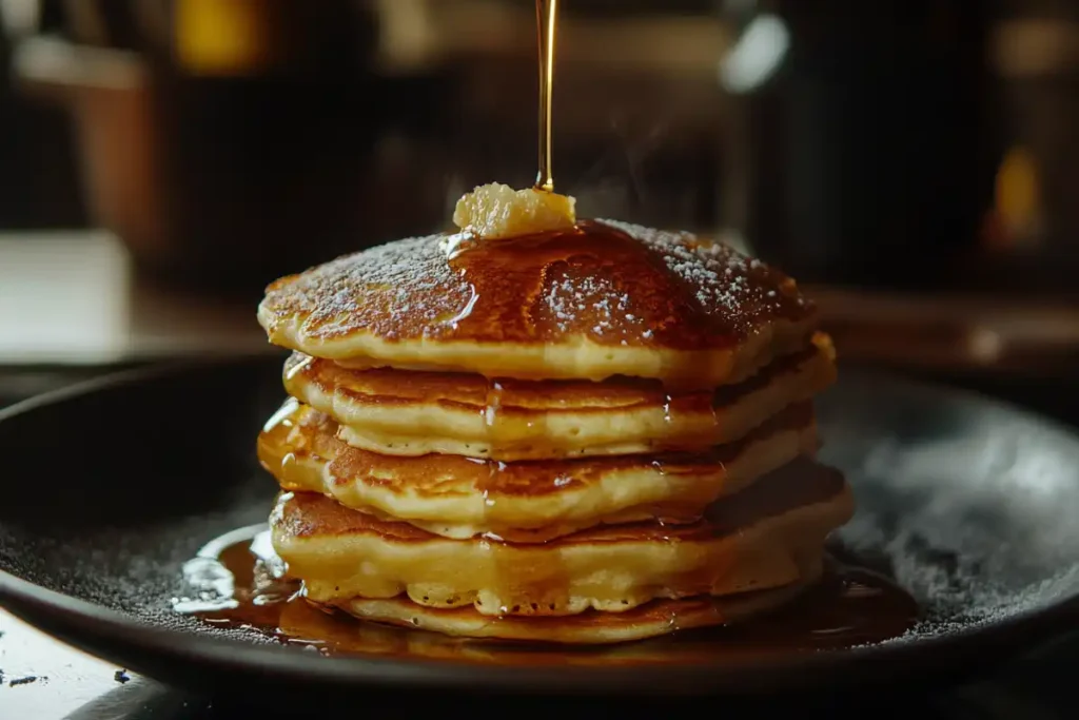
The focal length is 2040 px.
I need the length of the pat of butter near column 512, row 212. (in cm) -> It comes to about 2.5 cm.
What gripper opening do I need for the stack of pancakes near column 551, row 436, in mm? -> Roughly 107 mm.
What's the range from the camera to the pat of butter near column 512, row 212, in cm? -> Approximately 41.8 cm.
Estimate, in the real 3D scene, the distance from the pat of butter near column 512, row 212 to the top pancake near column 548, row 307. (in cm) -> About 3.0 cm.
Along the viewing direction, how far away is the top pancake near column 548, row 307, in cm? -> Looks like 39.7 cm.
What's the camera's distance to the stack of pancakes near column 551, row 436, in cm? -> It's 39.2 cm away.
